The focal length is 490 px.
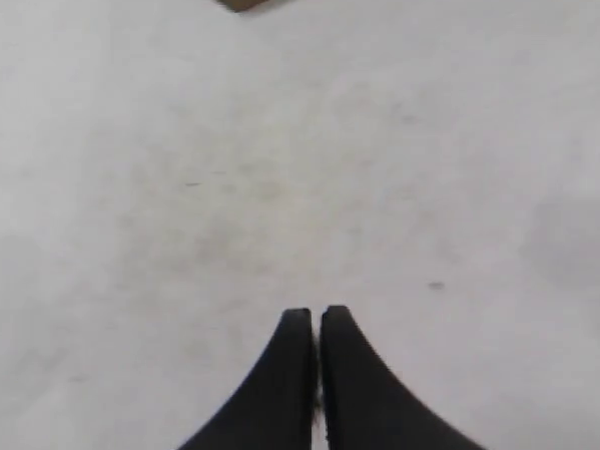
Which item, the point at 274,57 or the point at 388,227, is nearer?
the point at 388,227

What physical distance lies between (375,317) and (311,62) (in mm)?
159

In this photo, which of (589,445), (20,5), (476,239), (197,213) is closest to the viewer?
(589,445)

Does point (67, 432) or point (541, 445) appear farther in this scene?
point (67, 432)

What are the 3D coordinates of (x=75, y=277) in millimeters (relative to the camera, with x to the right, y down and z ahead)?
(-176, 41, 395)

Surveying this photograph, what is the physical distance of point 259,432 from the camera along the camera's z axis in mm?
75

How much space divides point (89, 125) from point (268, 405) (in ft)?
1.38

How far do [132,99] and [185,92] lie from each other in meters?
0.07

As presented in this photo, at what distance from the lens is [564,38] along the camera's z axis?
0.686 feet

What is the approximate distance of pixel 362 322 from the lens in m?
0.24

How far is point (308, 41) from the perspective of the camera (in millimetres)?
303

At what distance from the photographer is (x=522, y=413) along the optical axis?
194 mm

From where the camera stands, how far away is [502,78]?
22.3 cm

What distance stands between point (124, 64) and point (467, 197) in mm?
336

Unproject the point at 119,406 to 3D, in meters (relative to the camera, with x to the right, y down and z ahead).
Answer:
(-0.116, 0.117, 0.328)

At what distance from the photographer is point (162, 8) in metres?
0.41

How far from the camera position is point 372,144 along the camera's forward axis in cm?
25.9

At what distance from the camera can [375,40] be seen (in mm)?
272

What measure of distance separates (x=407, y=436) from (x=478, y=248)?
0.519ft

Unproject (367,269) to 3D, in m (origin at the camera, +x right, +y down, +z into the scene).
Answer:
(0.033, 0.022, 0.246)

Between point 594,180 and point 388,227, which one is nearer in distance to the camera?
point 594,180

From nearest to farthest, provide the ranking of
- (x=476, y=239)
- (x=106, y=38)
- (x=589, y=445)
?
(x=589, y=445), (x=476, y=239), (x=106, y=38)

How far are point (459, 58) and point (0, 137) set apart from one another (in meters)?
0.51
